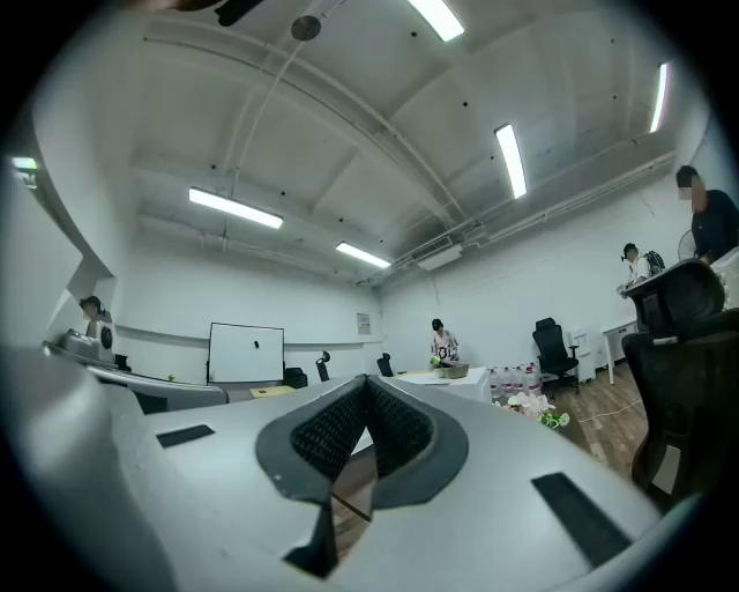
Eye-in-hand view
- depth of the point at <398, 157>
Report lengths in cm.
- 204cm.
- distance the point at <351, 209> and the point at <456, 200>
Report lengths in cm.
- 197cm.
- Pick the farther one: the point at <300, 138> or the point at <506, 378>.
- The point at <506, 378>.
